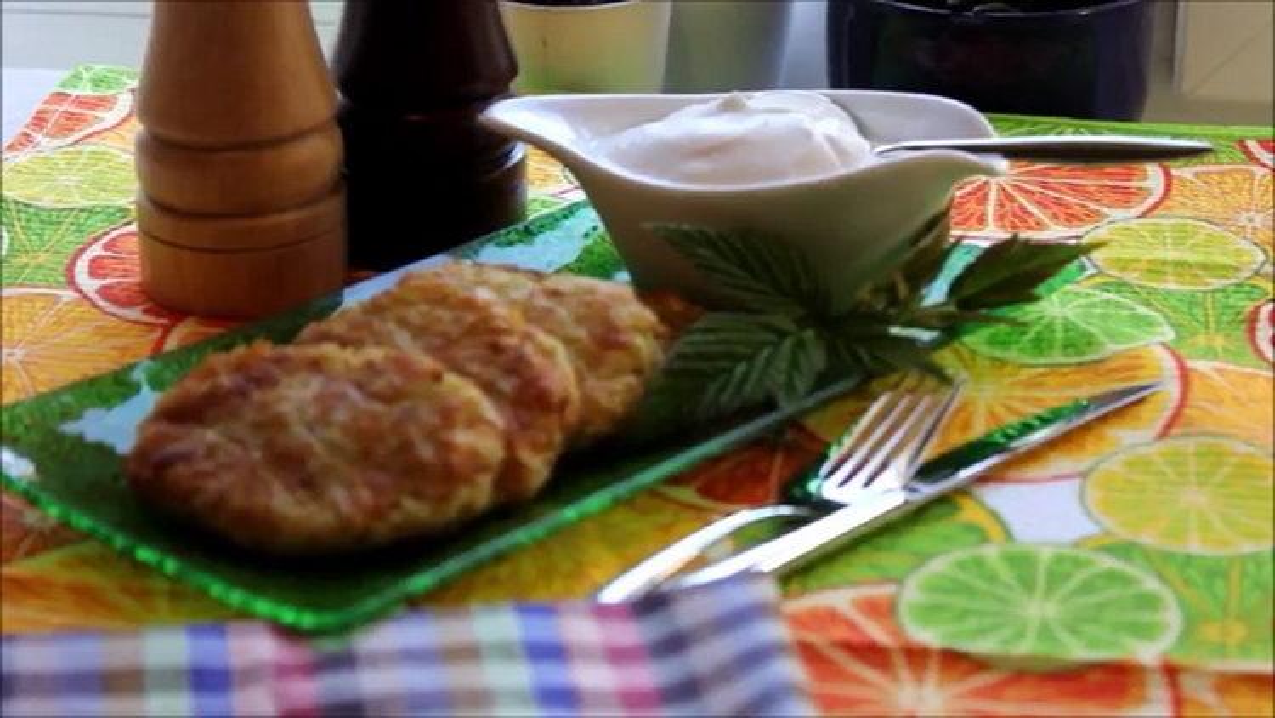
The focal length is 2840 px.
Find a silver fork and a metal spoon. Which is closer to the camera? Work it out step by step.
Silver fork: at (833, 480), depth ≈ 78.9 cm
Metal spoon: at (1063, 148), depth ≈ 88.0 cm
Depths: 78.9 < 88.0
Closer to the camera: silver fork
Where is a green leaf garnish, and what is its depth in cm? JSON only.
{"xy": [827, 319], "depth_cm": 84.4}
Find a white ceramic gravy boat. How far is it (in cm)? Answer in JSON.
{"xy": [769, 208], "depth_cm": 84.4}
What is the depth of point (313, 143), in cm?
88.1
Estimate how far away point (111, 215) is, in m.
0.979
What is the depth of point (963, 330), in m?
0.872
